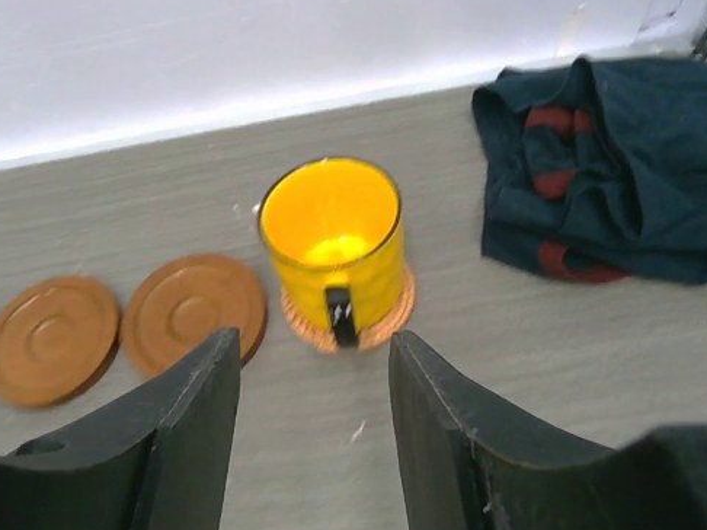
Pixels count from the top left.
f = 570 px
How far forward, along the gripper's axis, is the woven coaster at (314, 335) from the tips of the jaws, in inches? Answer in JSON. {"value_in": 6}
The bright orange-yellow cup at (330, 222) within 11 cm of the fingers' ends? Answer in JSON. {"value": false}
